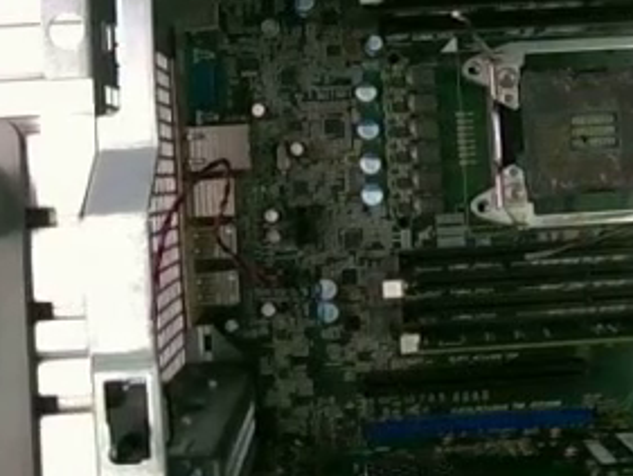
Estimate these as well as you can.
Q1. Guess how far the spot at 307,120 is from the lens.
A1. Approximately 14.2 inches

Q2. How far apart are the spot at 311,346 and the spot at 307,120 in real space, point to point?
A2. Approximately 3.6 inches

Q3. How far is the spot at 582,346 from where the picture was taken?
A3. Approximately 14.3 inches

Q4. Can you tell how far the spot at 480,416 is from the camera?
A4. Approximately 14.4 inches

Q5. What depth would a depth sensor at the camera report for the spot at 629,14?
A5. Approximately 13.8 inches

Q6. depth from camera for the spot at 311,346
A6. Approximately 14.4 inches

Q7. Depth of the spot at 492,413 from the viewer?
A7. Approximately 14.4 inches

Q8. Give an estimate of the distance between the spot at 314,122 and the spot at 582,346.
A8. Approximately 5.6 inches

